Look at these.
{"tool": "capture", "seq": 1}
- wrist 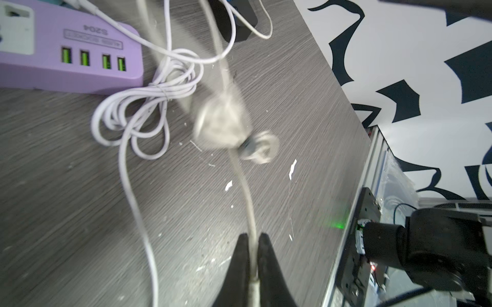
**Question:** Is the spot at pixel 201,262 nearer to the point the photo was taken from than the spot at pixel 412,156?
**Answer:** Yes.

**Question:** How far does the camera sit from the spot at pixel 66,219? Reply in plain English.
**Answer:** The scene depth at the spot at pixel 66,219 is 4.8 in.

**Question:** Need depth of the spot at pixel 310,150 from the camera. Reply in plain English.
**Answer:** The spot at pixel 310,150 is at a depth of 11.9 in.

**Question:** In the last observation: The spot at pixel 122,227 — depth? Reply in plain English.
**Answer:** The spot at pixel 122,227 sits 5.5 in from the camera.

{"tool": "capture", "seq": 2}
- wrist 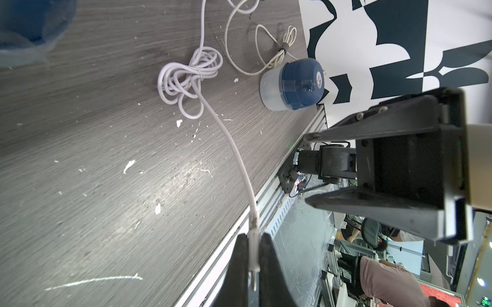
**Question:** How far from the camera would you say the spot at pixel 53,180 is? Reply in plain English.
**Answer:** The camera sees the spot at pixel 53,180 at a depth of 5.7 in.

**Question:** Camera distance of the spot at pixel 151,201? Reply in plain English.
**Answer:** The spot at pixel 151,201 has a depth from the camera of 8.0 in.

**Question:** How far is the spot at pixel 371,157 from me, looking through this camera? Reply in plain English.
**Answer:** The distance from the camera to the spot at pixel 371,157 is 6.0 in.

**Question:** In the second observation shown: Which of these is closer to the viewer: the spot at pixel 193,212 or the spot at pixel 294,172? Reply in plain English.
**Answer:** The nearer to the camera, of the spot at pixel 193,212 and the spot at pixel 294,172, is the spot at pixel 193,212.

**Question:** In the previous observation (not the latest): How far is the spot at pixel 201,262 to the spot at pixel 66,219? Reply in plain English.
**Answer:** The spot at pixel 66,219 lies at a distance from the spot at pixel 201,262 of about 4.3 in.

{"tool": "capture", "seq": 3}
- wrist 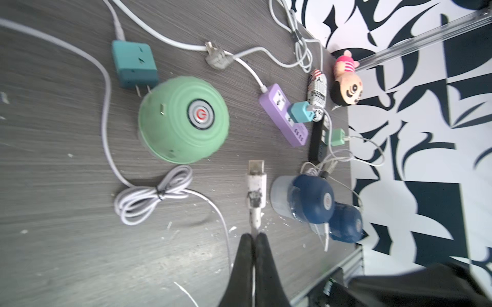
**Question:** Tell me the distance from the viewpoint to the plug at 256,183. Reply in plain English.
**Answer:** The depth of the plug at 256,183 is 3.4 in.

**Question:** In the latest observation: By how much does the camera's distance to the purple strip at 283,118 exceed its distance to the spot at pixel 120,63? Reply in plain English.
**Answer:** Compared with the spot at pixel 120,63, the purple strip at 283,118 is farther from the lens by 7.5 in.

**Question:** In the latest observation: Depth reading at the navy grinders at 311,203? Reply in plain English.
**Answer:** Relative to the camera, the navy grinders at 311,203 sit at a depth of 12.1 in.

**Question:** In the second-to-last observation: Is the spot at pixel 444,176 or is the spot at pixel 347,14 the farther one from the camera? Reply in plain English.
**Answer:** Checking the spot at pixel 444,176 against the spot at pixel 347,14, the farther from the camera turns out to be the spot at pixel 347,14.

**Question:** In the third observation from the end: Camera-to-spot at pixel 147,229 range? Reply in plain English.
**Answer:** Looking through the camera, the spot at pixel 147,229 is about 5.8 in away.

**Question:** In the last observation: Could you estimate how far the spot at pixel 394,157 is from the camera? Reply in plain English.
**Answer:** The distance from the camera to the spot at pixel 394,157 is 26.5 in.

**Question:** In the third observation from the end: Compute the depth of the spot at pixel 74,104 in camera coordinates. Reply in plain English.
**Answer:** Measured from the camera, the spot at pixel 74,104 is 5.5 in away.

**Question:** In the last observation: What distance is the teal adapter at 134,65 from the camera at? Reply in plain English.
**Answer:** From the lens, the teal adapter at 134,65 is about 8.1 in away.

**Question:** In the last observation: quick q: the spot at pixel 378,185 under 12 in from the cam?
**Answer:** No.

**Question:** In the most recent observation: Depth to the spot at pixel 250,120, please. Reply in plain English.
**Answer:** The distance from the camera to the spot at pixel 250,120 comes out to 14.3 in.

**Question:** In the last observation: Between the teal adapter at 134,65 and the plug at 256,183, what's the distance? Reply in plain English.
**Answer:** The 3D distance between the teal adapter at 134,65 and the plug at 256,183 comes to 8.6 in.

